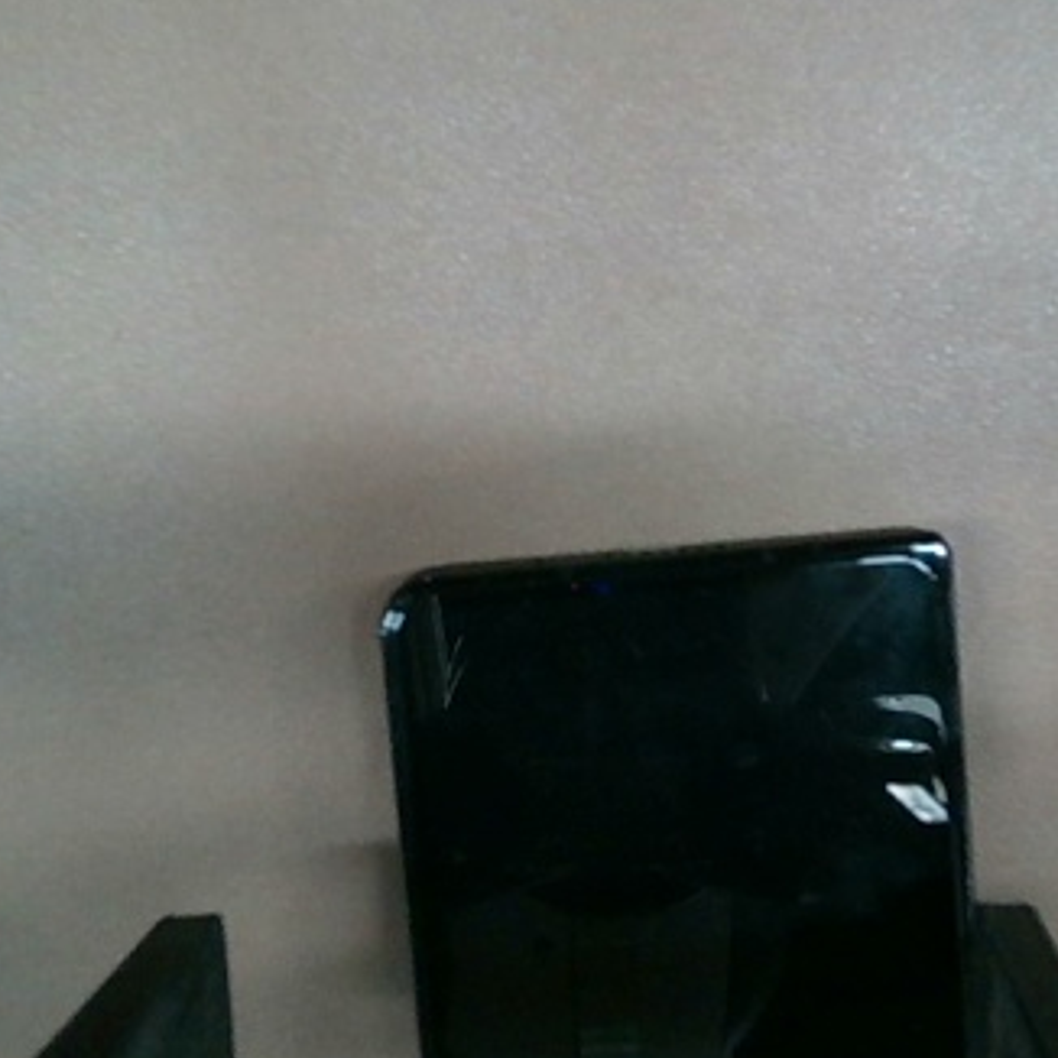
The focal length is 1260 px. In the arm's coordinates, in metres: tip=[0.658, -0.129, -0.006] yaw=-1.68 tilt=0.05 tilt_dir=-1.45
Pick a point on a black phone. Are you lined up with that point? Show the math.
Black phone: pixel (683, 884)
Going straight down, the gripper lands at: (606, 934)
Error right in the image ≈ 0.010 m
Error up in the image ≈ 0.009 m
Image right, in the arm's axes = (cos(yaw), sin(yaw)) = (cos(-1.68), sin(-1.68)) = (-0.109, -0.994)
Image up, in the arm's axes = (-sin(yaw), cos(yaw)) = (0.994, -0.109)
Move = error right × image right + error up × image up = 0.010 × (-0.109, -0.994) + 0.009 × (0.994, -0.109) = (0.008, -0.011) m
New position = tip + move = (0.658, -0.129) + (0.008, -0.011) = (0.666, -0.140) m
Length of the move = √(0.008² + (-0.011)²) = 0.014 m
Lined up (within 0.02 m)? 0.014 < 0.02, so yes
